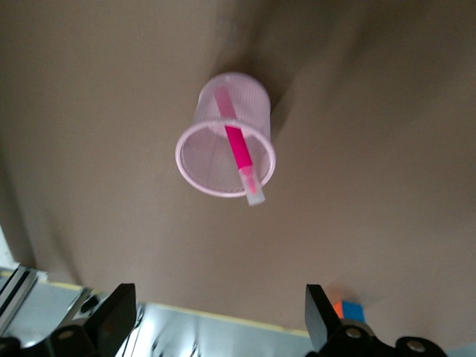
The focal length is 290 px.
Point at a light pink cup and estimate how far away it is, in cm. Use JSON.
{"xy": [251, 103], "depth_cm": 25.4}
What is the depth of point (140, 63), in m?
0.295
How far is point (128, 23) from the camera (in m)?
0.268
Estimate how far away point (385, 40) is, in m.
0.265
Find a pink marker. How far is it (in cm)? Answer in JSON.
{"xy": [239, 148], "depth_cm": 26.4}
